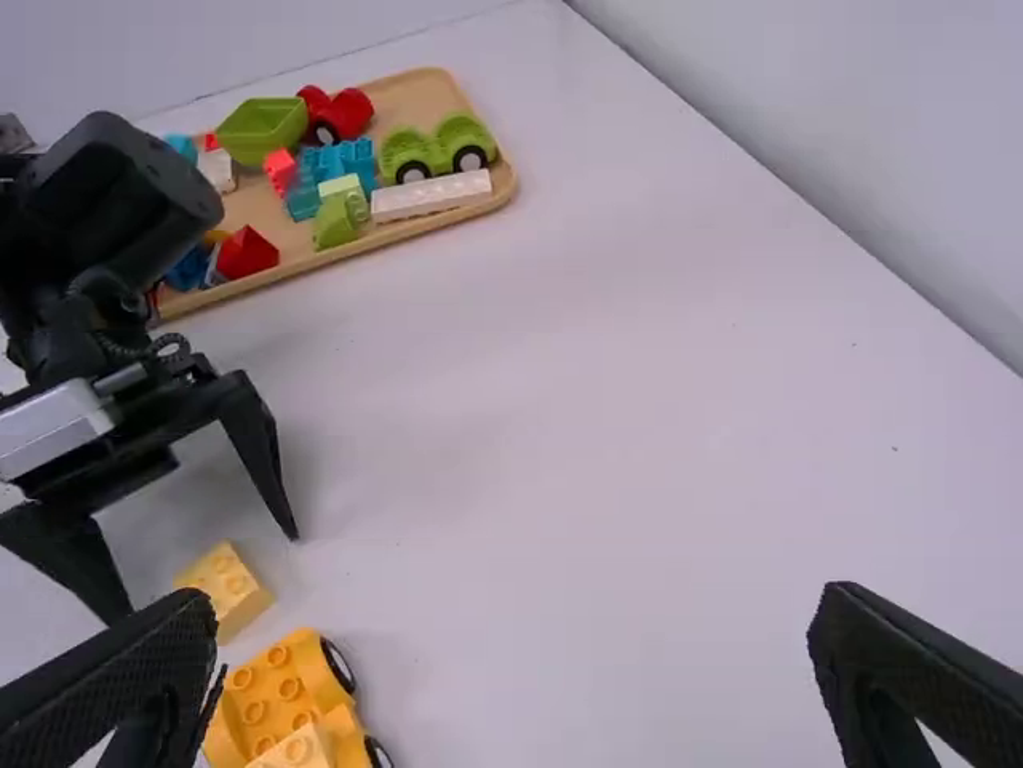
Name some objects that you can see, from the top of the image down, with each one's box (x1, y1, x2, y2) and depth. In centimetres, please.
1. wooden tray: [160, 67, 518, 320]; 62.4 cm
2. red toy car: [297, 85, 374, 146]; 57.2 cm
3. green toy bin: [216, 98, 308, 166]; 56.2 cm
4. green toy car: [379, 112, 497, 184]; 50.6 cm
5. blue toy block: [339, 136, 377, 197]; 52.7 cm
6. blue toy block: [297, 147, 318, 182]; 53.4 cm
7. red toy block: [264, 149, 297, 198]; 51.2 cm
8. blue toy block: [286, 155, 321, 222]; 50.8 cm
9. white toy block: [371, 168, 492, 224]; 49.0 cm
10. light green toy block: [318, 173, 369, 224]; 48.1 cm
11. light green toy block: [313, 194, 358, 251]; 46.0 cm
12. red toy block: [216, 226, 280, 280]; 45.4 cm
13. yellow toy block: [174, 541, 273, 643]; 29.7 cm
14. yellow toy car: [203, 629, 393, 768]; 26.4 cm

